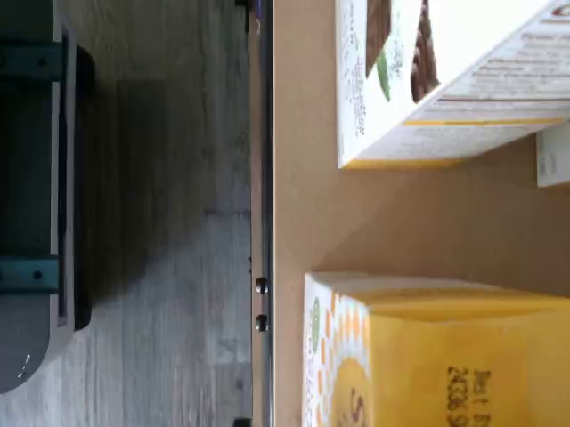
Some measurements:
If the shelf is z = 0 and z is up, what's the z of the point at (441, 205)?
around 0.0 inches
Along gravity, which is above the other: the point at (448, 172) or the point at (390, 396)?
the point at (390, 396)
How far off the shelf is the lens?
around 9.6 inches
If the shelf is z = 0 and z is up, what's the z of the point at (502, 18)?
around 6.2 inches
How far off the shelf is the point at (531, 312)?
around 5.3 inches
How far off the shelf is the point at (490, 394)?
around 5.4 inches
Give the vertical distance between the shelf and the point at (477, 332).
around 5.4 inches
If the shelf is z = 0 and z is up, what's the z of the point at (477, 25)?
around 5.9 inches
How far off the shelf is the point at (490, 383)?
around 5.4 inches
